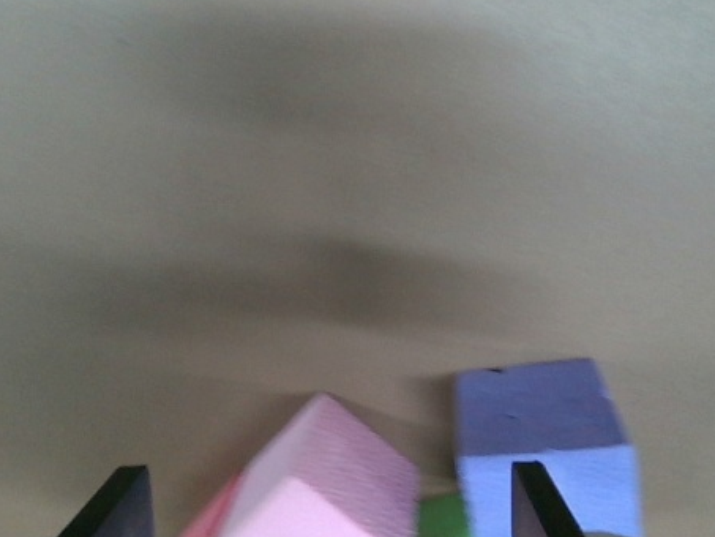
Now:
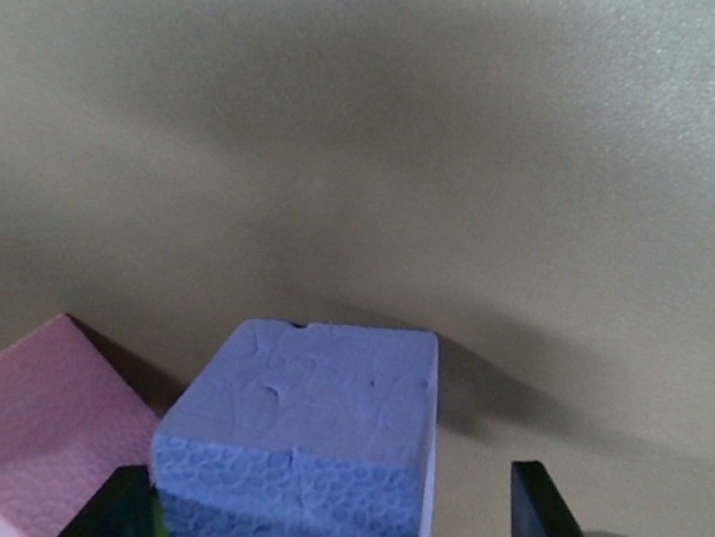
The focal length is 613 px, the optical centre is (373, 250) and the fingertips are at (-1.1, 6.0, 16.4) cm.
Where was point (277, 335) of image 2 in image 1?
[488, 380]
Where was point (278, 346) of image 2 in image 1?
[494, 387]
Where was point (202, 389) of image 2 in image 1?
[471, 424]
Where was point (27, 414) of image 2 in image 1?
[339, 461]
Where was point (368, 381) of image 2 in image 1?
[567, 399]
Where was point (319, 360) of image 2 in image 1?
[527, 391]
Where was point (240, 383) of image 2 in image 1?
[491, 415]
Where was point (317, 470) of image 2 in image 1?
[568, 460]
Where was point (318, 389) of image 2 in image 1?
[538, 410]
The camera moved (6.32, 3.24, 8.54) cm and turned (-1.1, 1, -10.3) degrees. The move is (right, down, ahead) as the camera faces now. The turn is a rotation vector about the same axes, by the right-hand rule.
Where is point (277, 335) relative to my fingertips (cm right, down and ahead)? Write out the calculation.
Same point in image 1: (488, 380)
Lens distortion: small
With the camera's turn undone = (488, 380) rotated by (1.1, -1, 10.3) degrees = (453, 385)
Disparity in x = 453 - 277 = 176 px
Pixels from centre = 453 - 373 = 80 px
Depth = (focal length × move right - pixels from centre × move ahead) / disparity = (613 × 6.32 - 80 × 8.54) / 176 = (3874.16 - 683.2) / 176 = 3190.96 / 176 = 18.1 cm
Right of the camera = (x - centre x) × depth / focal length = (277 - 373) × 18.1 / 613 = -2.8 cm
Down from the camera = (y - centre y) × depth / focal length = (335 - 250) × 18.1 / 613 = 2.5 cm
Offset = (right, down, depth) - fingertips = (-2.8, 2.5, 18.1) - (-1.1, 6.0, 16.4) = (-1.7, -3.5, 1.7) cm
Between the fingers? no
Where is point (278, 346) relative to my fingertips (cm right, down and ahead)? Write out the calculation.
Same point in image 1: (494, 387)
Lens distortion: small
With the camera's turn undone = (494, 387) rotated by (1.1, -1, 10.3) degrees = (457, 393)
Disparity in x = 457 - 278 = 179 px
Pixels from centre = 457 - 373 = 84 px
Depth = (focal length × move right - pixels from centre × move ahead) / disparity = (613 × 6.32 - 84 × 8.54) / 179 = (3874.16 - 717.36) / 179 = 3156.8 / 179 = 17.6 cm
Right of the camera = (x - centre x) × depth / focal length = (278 - 373) × 17.6 / 613 = -2.7 cm
Down from the camera = (y - centre y) × depth / focal length = (346 - 250) × 17.6 / 613 = 2.8 cm
Offset = (right, down, depth) - fingertips = (-2.7, 2.8, 17.6) - (-1.1, 6.0, 16.4) = (-1.6, -3.2, 1.2) cm
Between the fingers? no
